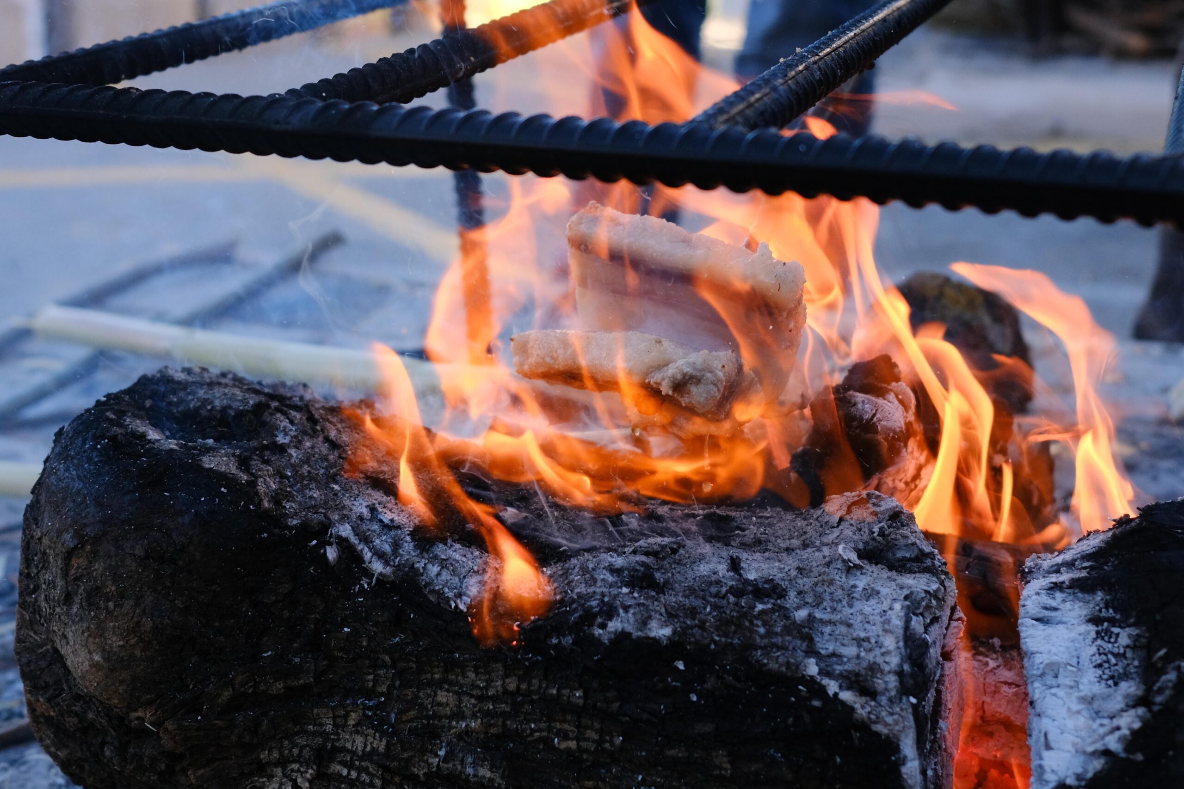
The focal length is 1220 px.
For the charred log seen at (x=863, y=436), the width is 5.3cm.
To fit around the burnt wood chunk seen at (x=975, y=331), the fingers should spread 7.2cm.
Relative to the camera, the charred log seen at (x=863, y=436) sits at a depth of 40.1cm.
Given the piece of pork fat seen at (x=688, y=290) and the burnt wood chunk seen at (x=975, y=331), the farther one from the lens is the burnt wood chunk.
